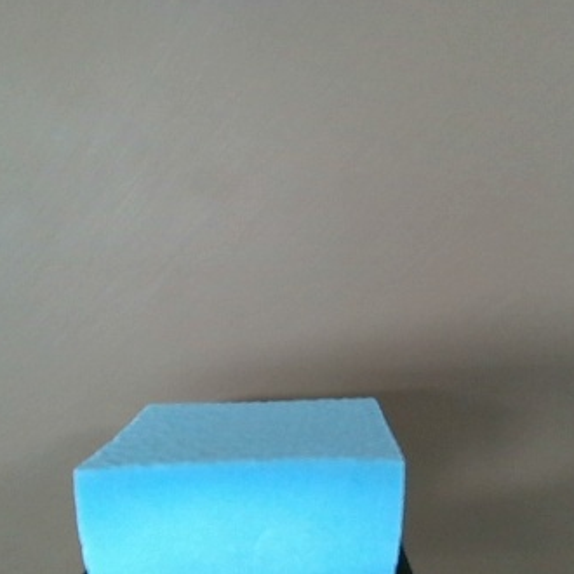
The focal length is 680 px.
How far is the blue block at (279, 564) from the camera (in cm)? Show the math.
Actual size: about 5.6 cm
Edges: (86, 564), (395, 564)
Apparent size = 395 - 86 = 309 px
Distance = focal length * actual size / apparent size = 680 * 5.6 / 309 = 12.3 cm
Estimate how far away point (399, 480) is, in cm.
12.2
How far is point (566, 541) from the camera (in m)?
0.221
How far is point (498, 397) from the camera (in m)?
0.219
